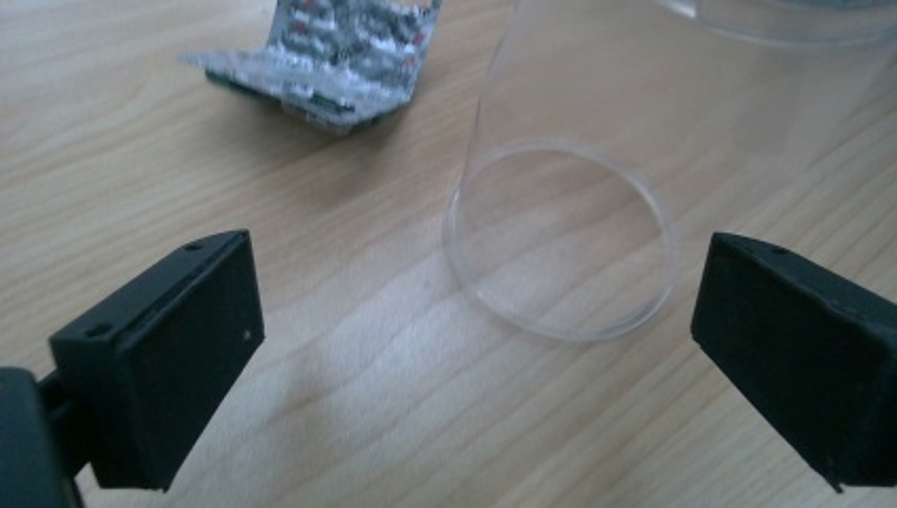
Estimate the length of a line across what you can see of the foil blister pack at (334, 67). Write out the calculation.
True span ≈ 6.6 cm
Endpoints: (204, 67), (419, 67)
Span in the image = 419 - 204 = 215 px
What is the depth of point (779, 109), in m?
0.173
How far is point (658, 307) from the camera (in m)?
0.134
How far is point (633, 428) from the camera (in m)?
0.118
